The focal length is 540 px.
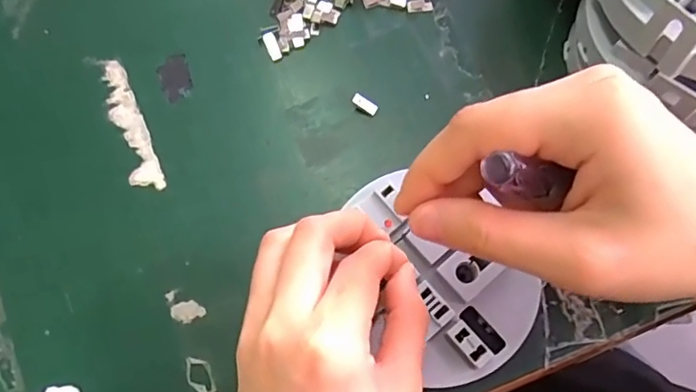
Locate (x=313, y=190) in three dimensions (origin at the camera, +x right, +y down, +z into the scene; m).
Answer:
(-0.019, -0.003, 0.297)

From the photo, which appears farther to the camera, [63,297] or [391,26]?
[391,26]

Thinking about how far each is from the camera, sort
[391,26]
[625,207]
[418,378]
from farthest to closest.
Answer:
[391,26] → [418,378] → [625,207]

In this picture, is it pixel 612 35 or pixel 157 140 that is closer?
pixel 612 35

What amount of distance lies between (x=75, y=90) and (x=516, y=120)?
0.253 meters

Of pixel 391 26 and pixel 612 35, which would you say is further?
pixel 391 26

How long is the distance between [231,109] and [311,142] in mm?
50

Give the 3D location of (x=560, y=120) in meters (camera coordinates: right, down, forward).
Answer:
(0.062, -0.022, 0.157)

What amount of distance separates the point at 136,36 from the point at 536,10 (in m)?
0.234

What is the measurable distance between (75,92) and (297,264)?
0.192 meters

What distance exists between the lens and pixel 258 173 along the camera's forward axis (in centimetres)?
29.6

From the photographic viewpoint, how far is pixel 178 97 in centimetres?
30.4

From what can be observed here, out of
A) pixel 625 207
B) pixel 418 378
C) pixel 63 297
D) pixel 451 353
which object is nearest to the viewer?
pixel 625 207

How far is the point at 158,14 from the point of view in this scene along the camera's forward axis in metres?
0.318

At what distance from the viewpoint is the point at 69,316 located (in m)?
0.272

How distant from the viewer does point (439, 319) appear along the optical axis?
0.245 m

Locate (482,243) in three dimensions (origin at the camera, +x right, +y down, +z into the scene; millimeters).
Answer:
(44, 16, 174)

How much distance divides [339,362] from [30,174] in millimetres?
219

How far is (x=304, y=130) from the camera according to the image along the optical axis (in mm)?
299

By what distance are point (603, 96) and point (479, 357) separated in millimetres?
135

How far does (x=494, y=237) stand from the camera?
0.567 feet

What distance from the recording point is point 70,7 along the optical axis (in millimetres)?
319

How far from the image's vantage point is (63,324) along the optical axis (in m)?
0.271
